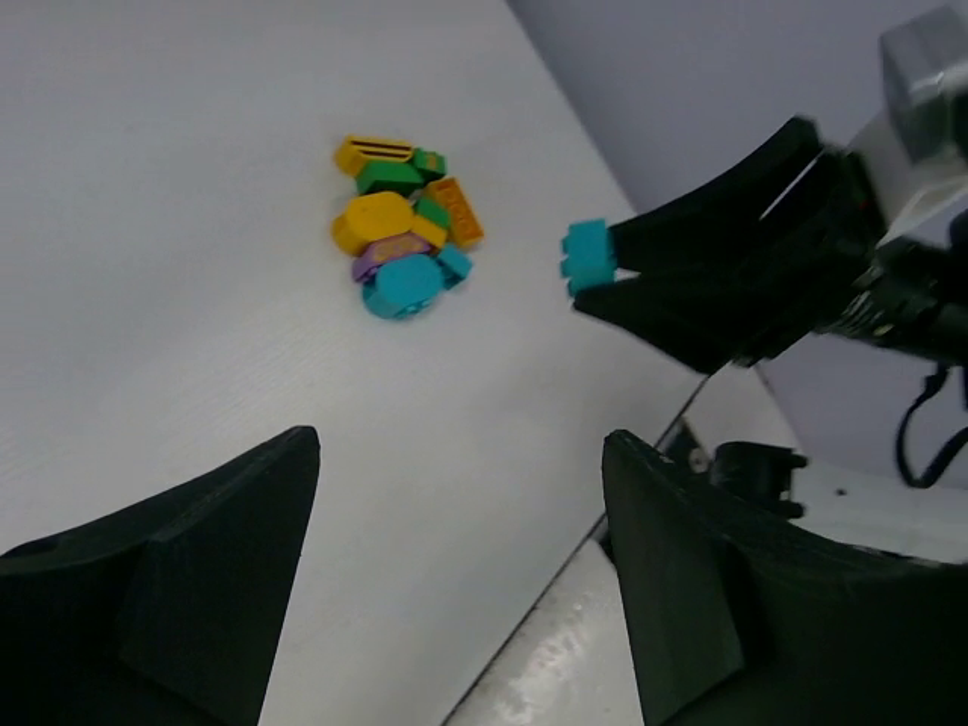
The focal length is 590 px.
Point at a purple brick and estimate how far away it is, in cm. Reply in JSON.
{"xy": [401, 245], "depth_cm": 48.1}
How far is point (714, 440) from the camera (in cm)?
70.6
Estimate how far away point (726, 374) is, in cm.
75.6
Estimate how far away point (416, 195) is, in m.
0.535
